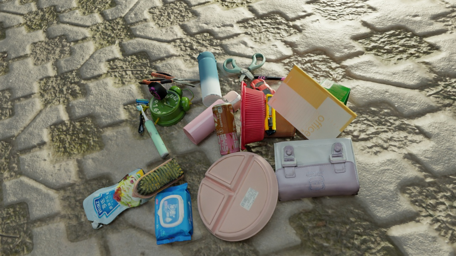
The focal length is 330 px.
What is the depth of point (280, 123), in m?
0.95
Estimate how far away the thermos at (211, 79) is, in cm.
109.6
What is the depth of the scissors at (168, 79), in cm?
112.0
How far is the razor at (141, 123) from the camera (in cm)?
107.9
